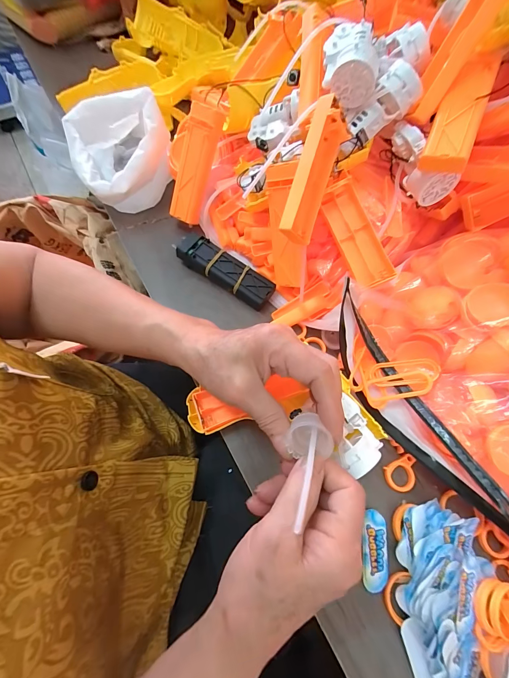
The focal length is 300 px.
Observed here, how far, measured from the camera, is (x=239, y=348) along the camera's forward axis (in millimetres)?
198

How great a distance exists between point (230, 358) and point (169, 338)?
0.058 m

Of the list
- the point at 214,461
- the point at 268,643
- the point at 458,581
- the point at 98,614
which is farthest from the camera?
the point at 214,461

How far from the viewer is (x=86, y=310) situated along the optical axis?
25.0 centimetres

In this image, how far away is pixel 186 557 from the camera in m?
0.280

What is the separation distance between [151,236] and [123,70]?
8.65 inches

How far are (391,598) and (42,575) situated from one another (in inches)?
9.42

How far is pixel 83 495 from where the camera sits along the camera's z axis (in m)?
0.203

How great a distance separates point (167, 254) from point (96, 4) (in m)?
0.427

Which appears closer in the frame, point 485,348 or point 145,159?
point 485,348

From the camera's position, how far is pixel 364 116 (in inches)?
9.84

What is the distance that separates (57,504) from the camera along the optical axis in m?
0.182

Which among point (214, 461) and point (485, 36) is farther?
point (214, 461)

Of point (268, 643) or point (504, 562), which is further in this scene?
point (504, 562)

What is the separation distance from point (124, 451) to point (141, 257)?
20.7 centimetres

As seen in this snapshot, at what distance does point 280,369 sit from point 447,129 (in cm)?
22.4

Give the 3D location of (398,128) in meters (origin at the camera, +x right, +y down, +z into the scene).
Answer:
(0.123, -0.179, 0.258)

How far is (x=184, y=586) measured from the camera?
27.6 cm

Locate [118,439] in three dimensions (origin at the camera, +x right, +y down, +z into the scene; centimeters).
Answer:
(-11.6, 8.6, 25.9)

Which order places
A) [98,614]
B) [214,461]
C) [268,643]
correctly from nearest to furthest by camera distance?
[268,643], [98,614], [214,461]

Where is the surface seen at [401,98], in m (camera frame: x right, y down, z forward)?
(0.116, -0.190, 0.238)

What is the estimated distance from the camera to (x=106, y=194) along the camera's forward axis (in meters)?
0.313

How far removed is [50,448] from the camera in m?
0.193
